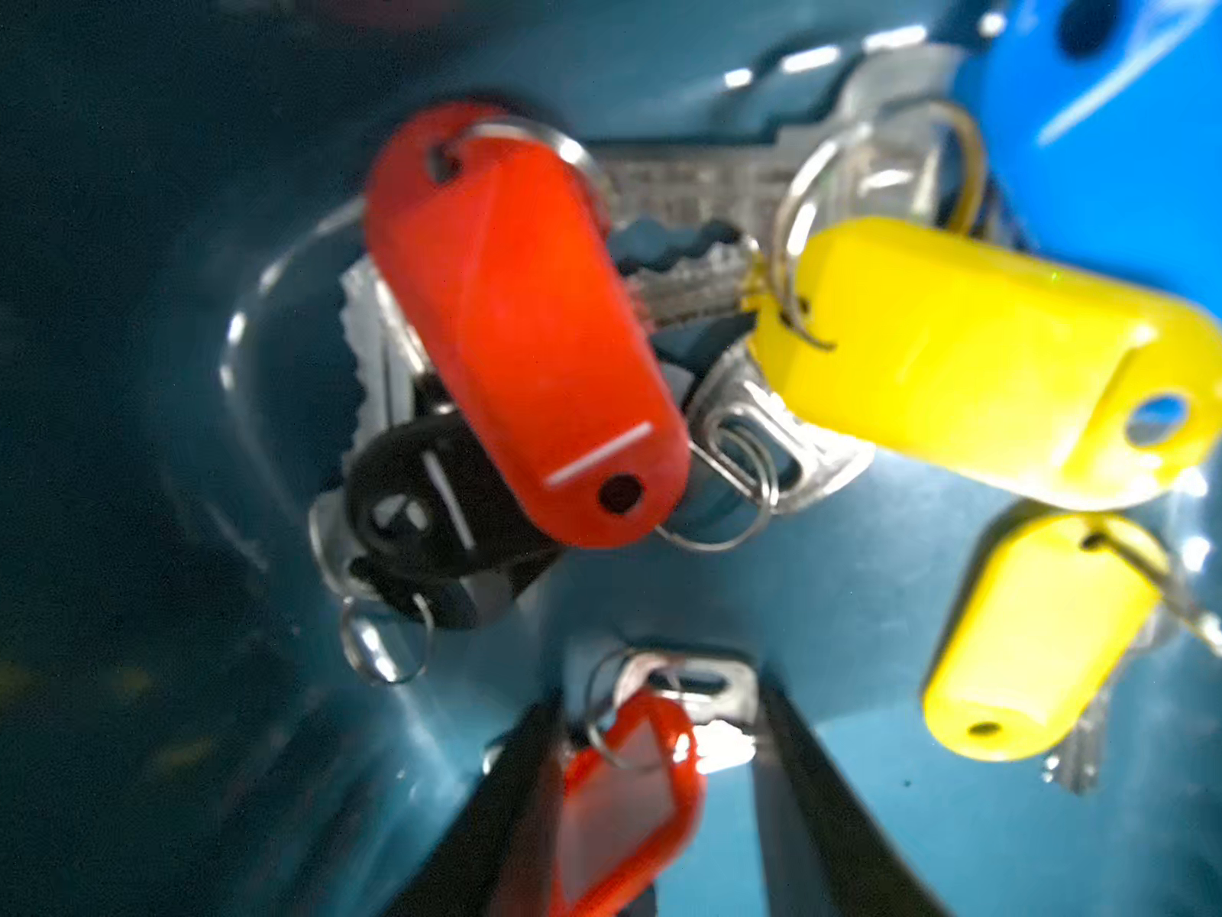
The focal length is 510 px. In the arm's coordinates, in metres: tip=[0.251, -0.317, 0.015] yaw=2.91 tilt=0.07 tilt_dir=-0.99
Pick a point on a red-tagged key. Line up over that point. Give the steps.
Red-tagged key: pixel (634, 801)
Going straight down, the gripper lands at: (647, 733)
Offset right in the picture ≈ -0.002 m
Offset up in the picture ≈ 0.003 m
Picture right, in the arm's axes = (cos(yaw), sin(yaw)) = (cos(2.91), sin(2.91)) = (-0.973, 0.230)
Picture up, in the arm's axes = (-sin(yaw), cos(yaw)) = (-0.230, -0.973)
Move = offset right × picture right + offset up × picture up = -0.002 × (-0.973, 0.230) + 0.003 × (-0.230, -0.973) = (0.001, -0.003) m
Target = tip + move = (0.251, -0.317) + (0.001, -0.003) = (0.252, -0.320) m
Length of the move = √(0.001² + (-0.003)²) = 0.003 m
Lined up before moving (within 0.02 m)? 0.003 < 0.02, so yes
